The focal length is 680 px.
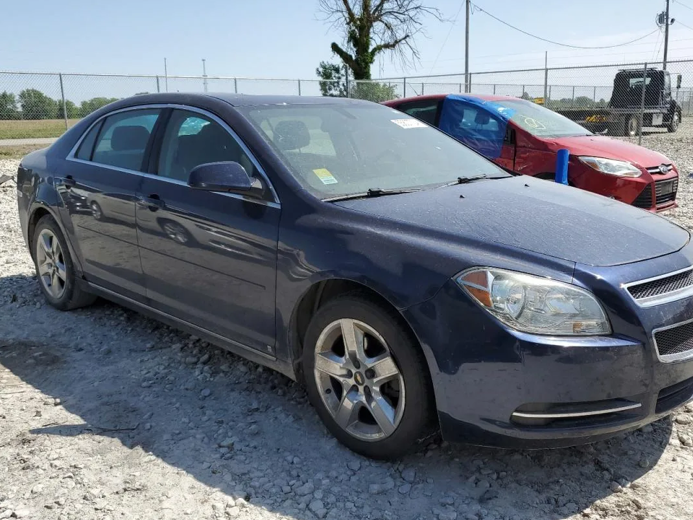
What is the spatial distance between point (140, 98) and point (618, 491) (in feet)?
12.0

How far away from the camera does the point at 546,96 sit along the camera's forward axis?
21374 mm

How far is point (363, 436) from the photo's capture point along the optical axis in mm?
3041

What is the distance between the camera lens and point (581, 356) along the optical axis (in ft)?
8.28

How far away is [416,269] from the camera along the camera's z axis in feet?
9.07

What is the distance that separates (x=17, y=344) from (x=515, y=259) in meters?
3.55

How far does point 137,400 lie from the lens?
377cm

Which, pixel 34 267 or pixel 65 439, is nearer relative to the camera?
pixel 65 439

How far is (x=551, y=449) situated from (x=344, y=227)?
1321 mm

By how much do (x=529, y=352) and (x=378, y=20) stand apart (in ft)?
94.1

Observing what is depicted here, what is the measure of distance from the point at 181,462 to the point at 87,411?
0.82 metres

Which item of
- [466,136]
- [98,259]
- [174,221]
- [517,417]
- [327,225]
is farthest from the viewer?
[466,136]

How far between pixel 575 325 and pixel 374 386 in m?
0.90

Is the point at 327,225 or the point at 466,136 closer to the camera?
the point at 327,225

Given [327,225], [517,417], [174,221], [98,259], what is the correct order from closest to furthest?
[517,417] → [327,225] → [174,221] → [98,259]

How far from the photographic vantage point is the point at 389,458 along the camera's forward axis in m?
2.99

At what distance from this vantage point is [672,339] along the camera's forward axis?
2690mm

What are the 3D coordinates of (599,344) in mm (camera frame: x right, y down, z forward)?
(947, 317, 2535)

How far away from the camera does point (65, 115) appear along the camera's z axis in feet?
56.4

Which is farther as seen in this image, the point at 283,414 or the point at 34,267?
the point at 34,267

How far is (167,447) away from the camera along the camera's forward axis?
3254 mm

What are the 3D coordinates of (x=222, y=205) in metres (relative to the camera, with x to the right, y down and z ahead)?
(-0.65, -0.28, 3.58)

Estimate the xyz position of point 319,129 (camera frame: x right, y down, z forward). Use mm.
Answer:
(-149, -732, 3843)
